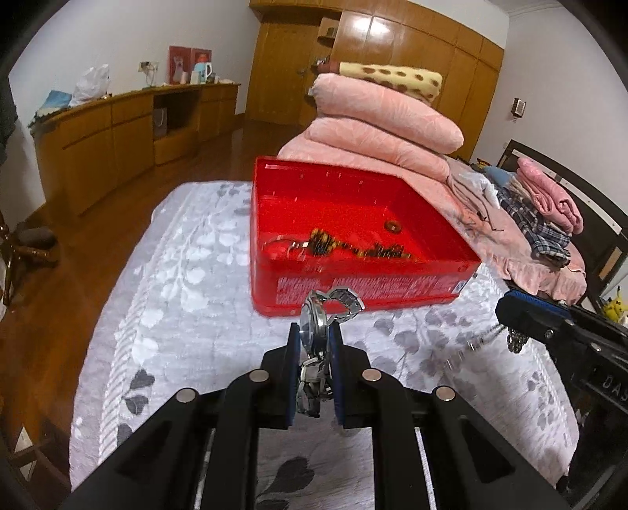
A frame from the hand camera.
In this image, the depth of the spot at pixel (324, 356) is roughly 10.4 cm.
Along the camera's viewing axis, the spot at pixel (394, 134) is 82.5 cm out.
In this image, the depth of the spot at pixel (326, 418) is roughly 14.7 cm.
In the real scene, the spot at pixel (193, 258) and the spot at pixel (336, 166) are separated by 24.9 cm, point to point.
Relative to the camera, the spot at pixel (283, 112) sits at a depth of 316.4 cm.
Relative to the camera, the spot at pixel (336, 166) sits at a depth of 35.0 cm.
